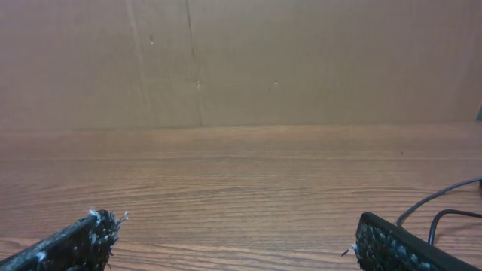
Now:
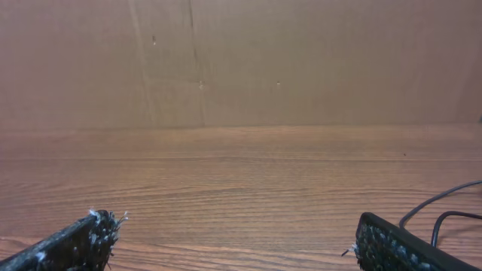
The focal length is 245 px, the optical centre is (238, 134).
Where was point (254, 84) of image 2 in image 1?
[252, 84]
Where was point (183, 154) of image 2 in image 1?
[181, 154]
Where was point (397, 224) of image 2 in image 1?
[395, 223]
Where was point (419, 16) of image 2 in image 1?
[416, 15]
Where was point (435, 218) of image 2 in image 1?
[432, 216]
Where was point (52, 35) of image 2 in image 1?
[49, 34]
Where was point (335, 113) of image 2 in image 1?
[333, 112]
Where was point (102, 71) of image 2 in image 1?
[100, 71]
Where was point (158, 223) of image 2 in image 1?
[156, 223]
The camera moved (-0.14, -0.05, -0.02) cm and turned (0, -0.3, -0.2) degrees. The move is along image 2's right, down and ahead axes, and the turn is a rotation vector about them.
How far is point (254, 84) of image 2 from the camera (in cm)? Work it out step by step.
Match in image 1: (252, 84)
Lens distortion: small
With the camera's turn undone = (252, 84) rotated by (0, 0.3, 0.2) degrees = (253, 84)
Disparity in x = 253 - 254 = -1 px, too small to triangulate
Depth ≈ 60.0 cm
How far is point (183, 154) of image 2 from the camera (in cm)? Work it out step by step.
Match in image 1: (181, 154)
Lens distortion: small
With the camera's turn undone = (181, 154) rotated by (0, 0.3, 0.2) degrees = (182, 154)
Disparity in x = 182 - 183 = -1 px, too small to triangulate
Depth ≈ 52.9 cm
